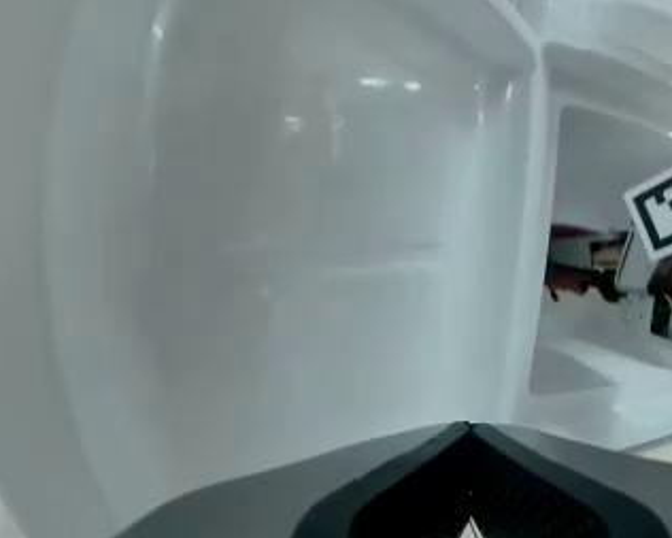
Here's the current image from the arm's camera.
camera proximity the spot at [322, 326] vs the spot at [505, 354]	The spot at [322, 326].
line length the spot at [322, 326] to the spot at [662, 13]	0.354 metres.
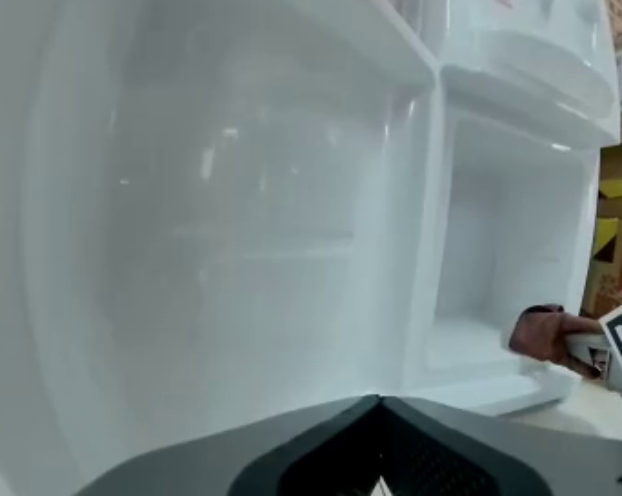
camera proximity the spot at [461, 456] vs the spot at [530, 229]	The spot at [461, 456].
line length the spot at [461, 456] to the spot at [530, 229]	0.454 metres.
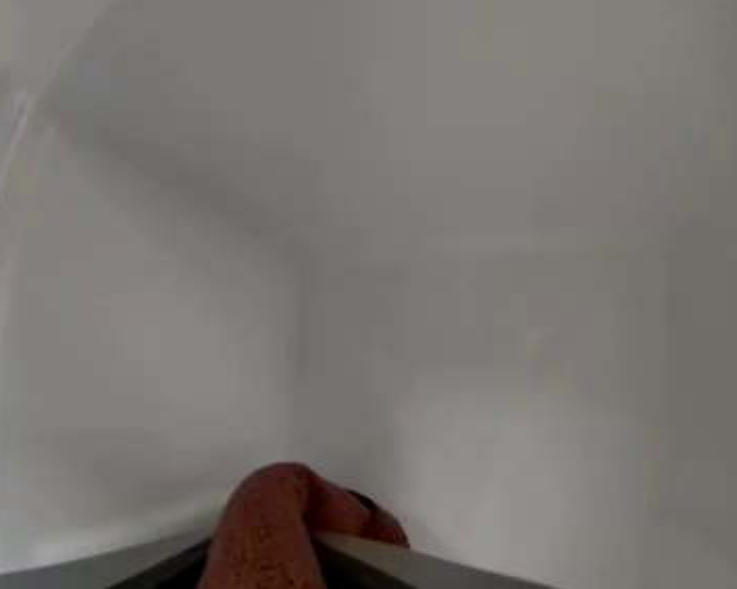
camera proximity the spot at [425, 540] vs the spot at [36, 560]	The spot at [36, 560].
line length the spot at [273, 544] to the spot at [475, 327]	0.143 metres.
